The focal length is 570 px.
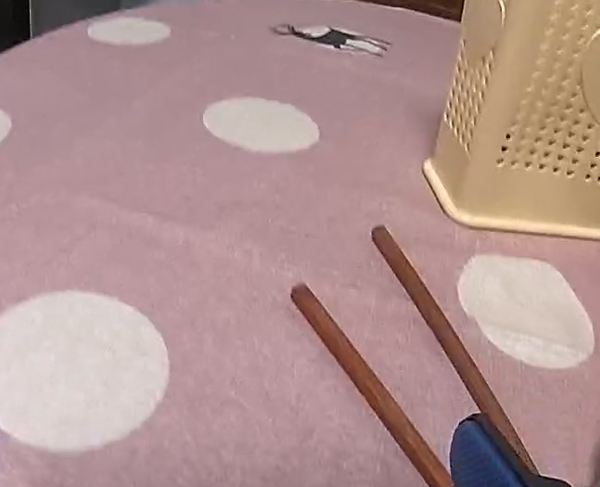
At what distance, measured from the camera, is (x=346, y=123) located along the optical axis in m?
0.354

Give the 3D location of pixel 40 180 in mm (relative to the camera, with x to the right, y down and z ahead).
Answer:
(-127, -32, 258)

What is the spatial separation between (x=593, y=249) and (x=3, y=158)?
1.073 ft

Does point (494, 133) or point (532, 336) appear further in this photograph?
point (494, 133)

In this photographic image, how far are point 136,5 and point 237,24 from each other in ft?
1.608

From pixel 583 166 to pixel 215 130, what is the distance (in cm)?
20.5

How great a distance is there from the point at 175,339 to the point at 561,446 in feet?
0.485

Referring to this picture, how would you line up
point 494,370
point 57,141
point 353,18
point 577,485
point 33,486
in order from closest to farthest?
point 33,486 < point 577,485 < point 494,370 < point 57,141 < point 353,18

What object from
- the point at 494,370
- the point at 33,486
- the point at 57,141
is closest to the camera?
the point at 33,486

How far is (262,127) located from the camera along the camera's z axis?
0.333m

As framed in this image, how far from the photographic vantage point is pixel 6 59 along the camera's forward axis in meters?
0.373

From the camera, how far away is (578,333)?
235 mm

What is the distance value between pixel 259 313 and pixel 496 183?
0.461 feet

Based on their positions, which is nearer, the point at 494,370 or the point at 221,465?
the point at 221,465

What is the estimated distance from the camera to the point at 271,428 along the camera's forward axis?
0.175 metres

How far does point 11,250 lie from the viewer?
0.217 m

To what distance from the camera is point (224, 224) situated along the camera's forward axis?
9.93 inches

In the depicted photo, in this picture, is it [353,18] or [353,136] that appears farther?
[353,18]

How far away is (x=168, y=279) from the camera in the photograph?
22.0 cm

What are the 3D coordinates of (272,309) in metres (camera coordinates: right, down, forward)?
(-0.010, 0.025, 0.217)

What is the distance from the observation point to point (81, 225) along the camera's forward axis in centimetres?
23.6

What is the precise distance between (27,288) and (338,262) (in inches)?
5.11

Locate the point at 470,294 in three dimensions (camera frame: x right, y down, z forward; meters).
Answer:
(0.076, 0.022, 0.243)
